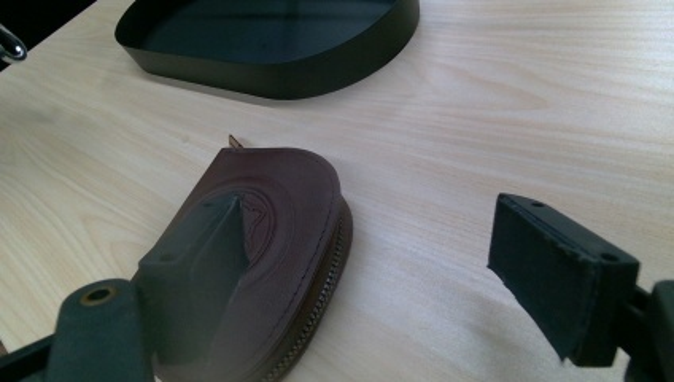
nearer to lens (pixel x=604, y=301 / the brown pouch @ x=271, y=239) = Pixel x=604, y=301.
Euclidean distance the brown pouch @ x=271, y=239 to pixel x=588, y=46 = 19.5 cm.
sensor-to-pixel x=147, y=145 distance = 25.3 cm.
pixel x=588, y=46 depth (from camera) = 18.5 cm.
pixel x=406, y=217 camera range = 16.1 cm.
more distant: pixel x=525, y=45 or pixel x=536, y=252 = Pixel x=525, y=45.
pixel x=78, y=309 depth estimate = 5.8 cm.
